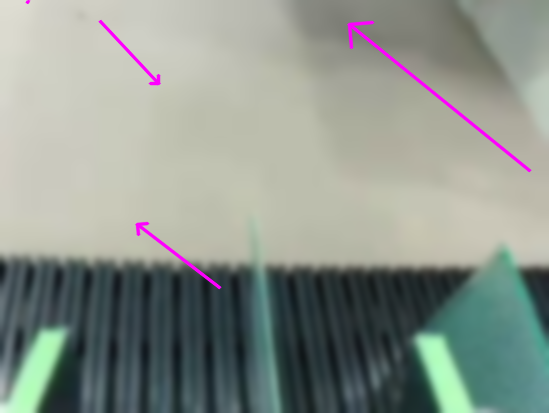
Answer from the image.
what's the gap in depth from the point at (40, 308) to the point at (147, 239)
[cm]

I'd say 6.6 cm.

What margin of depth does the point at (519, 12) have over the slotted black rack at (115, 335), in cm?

28.2 cm behind.

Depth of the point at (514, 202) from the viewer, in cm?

The depth is 44.6 cm.

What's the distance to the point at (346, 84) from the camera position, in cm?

The depth is 50.8 cm.

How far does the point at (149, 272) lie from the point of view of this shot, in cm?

Its depth is about 32.8 cm.

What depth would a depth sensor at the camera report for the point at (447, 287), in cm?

35.6 cm or so.

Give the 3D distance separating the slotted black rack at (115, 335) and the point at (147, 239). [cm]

approx 8.0 cm

